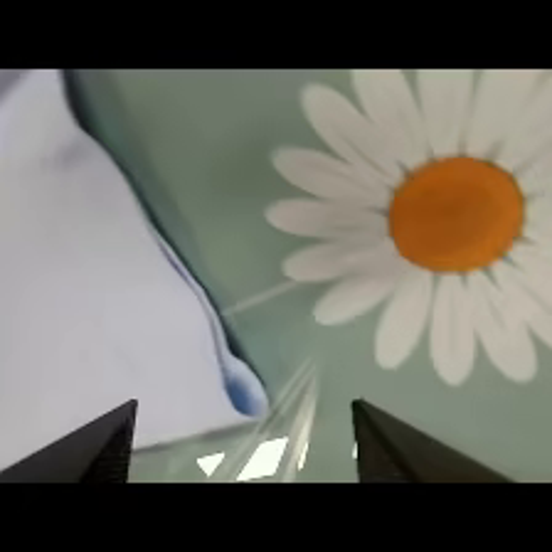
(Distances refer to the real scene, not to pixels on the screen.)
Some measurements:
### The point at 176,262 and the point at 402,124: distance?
My estimate is 0.108m.

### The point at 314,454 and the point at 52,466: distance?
My estimate is 0.149m.

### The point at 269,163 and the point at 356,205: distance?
My estimate is 0.034m.

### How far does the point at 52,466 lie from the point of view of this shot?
The depth is 0.138m.

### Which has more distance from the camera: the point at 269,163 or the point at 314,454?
The point at 314,454 is farther.

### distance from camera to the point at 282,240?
It's roughly 0.212m from the lens.

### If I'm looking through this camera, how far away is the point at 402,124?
Looks like 0.173m.

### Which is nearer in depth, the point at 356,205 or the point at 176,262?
Going with the point at 356,205.

